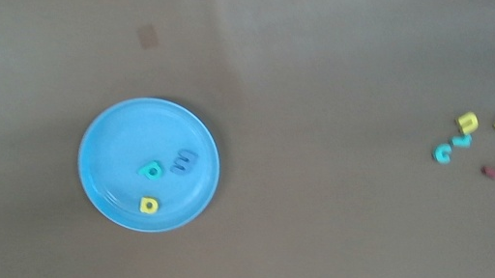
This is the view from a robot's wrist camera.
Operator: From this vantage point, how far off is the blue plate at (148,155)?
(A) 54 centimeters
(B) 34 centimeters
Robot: A
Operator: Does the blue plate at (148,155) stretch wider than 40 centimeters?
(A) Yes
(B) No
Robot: B
